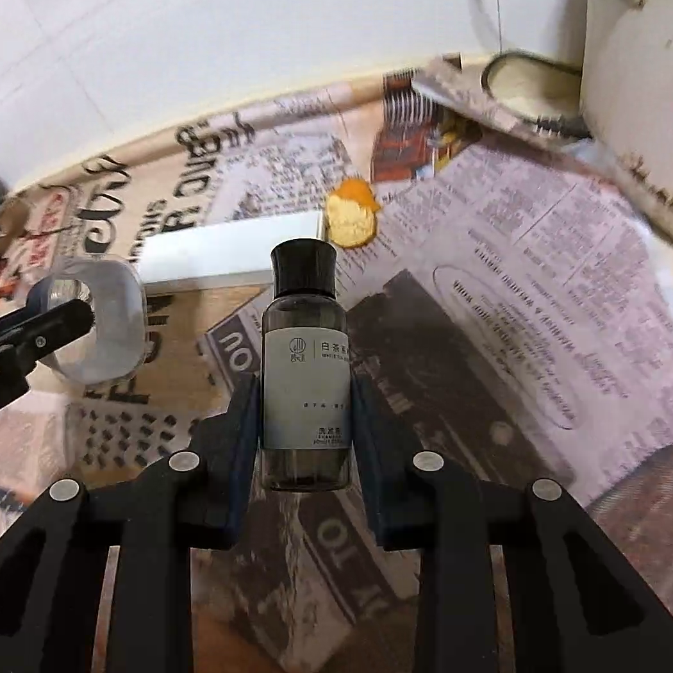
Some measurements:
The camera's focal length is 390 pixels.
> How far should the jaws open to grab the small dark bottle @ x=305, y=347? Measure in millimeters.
Something like 25 millimeters.
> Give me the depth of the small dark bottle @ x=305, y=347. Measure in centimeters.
The small dark bottle @ x=305, y=347 sits about 11.2 centimeters away.
